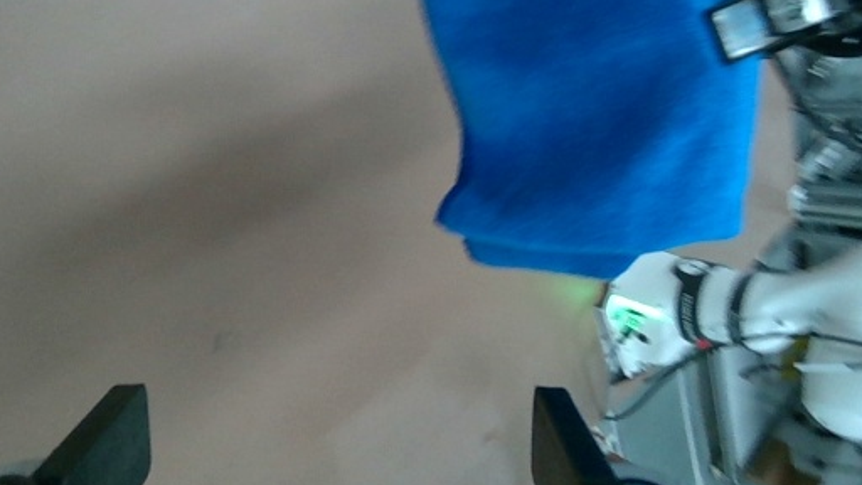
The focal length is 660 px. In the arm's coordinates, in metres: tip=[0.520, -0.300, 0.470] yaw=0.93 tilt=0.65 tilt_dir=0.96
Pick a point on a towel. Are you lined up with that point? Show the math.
Towel: pixel (588, 96)
Spot straight below the gripper: (25, 226)
Error right in the image: about 0.192 m
Error up in the image: about 0.088 m
Image right, in the arm's axes = (cos(yaw), sin(yaw)) = (cos(0.93), sin(0.93)) = (0.598, 0.802)
Image up, in the arm's axes = (-sin(yaw), cos(yaw)) = (-0.802, 0.598)
Move = error right * image right + error up * image up = 0.192 * (0.598, 0.802) + 0.088 * (-0.802, 0.598) = (0.044, 0.207) m
Target = tip + move = (0.520, -0.300) + (0.044, 0.207) = (0.564, -0.093) m
Distance to move = sqrt(0.044^2 + 0.207^2) = 0.212 m
Lined up (within 0.02 m)? 0.212 >= 0.02, so no
